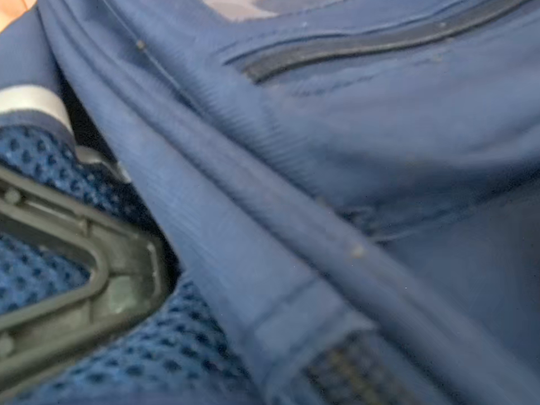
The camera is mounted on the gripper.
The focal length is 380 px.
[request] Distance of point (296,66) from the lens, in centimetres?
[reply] About 8.2 cm.
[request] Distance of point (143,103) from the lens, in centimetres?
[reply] About 6.9 cm.
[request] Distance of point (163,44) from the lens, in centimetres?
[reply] About 7.9 cm.
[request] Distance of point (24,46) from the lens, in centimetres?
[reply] About 8.0 cm.
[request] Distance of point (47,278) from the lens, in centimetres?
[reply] About 5.7 cm.
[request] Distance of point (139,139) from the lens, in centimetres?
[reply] About 6.6 cm.
